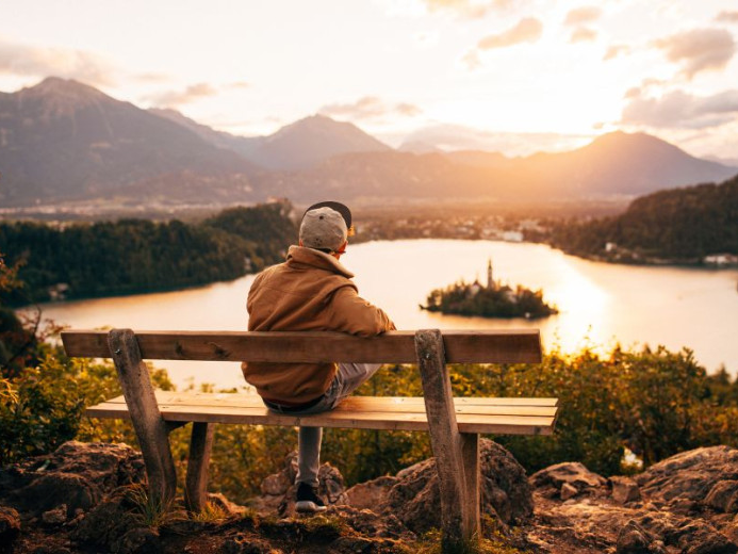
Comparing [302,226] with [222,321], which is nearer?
[302,226]

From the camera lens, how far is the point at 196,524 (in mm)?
3974

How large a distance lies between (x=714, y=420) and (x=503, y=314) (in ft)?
202

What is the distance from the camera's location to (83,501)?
4.30 metres

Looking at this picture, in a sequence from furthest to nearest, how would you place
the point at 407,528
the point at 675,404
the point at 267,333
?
1. the point at 675,404
2. the point at 407,528
3. the point at 267,333

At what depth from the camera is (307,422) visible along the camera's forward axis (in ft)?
12.7

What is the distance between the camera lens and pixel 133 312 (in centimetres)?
7519

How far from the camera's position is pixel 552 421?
3.51m

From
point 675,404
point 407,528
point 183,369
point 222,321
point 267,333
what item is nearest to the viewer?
point 267,333

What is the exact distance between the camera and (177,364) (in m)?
47.5

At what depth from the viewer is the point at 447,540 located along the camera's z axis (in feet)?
12.2

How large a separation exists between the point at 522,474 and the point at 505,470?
16 cm

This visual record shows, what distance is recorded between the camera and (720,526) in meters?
4.58

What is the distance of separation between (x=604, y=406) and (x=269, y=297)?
697cm

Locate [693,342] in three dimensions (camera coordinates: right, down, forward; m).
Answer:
(31.80, 6.42, 65.08)

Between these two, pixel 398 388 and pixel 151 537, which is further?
pixel 398 388

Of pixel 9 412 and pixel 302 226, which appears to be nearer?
pixel 302 226

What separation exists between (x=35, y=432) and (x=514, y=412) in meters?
3.52

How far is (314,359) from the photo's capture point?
357 centimetres

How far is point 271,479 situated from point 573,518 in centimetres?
251

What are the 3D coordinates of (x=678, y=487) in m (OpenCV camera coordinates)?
(2.54, 1.72, 5.45)

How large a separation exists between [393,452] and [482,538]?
405cm

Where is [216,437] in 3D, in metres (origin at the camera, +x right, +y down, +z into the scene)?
(-3.04, 3.20, 13.23)
